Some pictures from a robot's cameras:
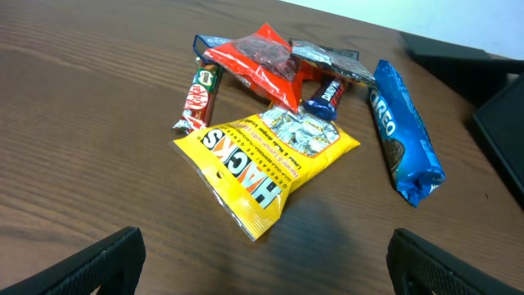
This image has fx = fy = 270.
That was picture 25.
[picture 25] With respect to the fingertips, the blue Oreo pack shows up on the right side of the frame.
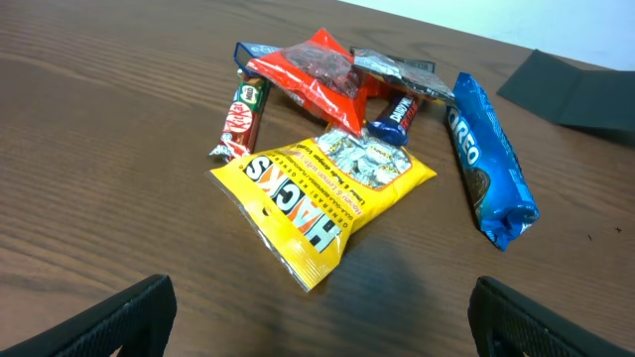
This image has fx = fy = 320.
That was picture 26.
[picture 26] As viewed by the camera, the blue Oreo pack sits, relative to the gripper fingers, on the right.
